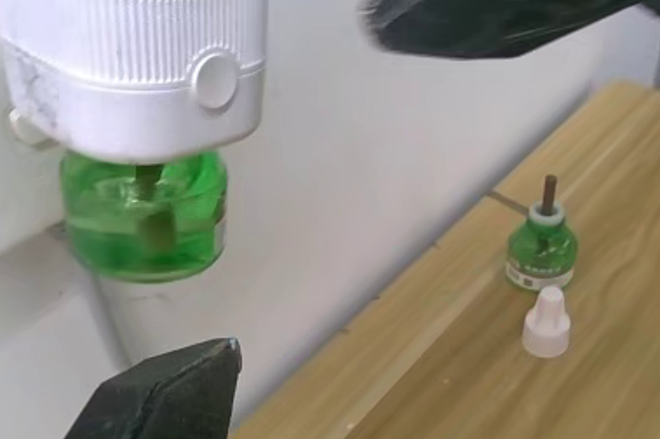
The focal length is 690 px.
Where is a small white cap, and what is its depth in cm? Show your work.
Location: (545, 326)
Edges: (546, 288), (546, 357)
Size in the image = 357 - 288 = 69 px
Real size ≈ 3.9 cm
Depth = focal length × real size / size in the image = 690 × 3.9 / 69 = 39.0 cm
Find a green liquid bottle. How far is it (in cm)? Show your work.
Location: (143, 215)
Edges: (64, 219), (222, 216)
Size in the image = √((222 - 64)² + (219 - 216)²) = 158 px
Real size ≈ 4.0 cm
Depth = focal length × real size / size in the image = 690 × 4.0 / 158 = 17.5 cm
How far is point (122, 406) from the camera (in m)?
0.073
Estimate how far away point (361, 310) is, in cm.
44.4
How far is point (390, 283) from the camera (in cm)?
46.2
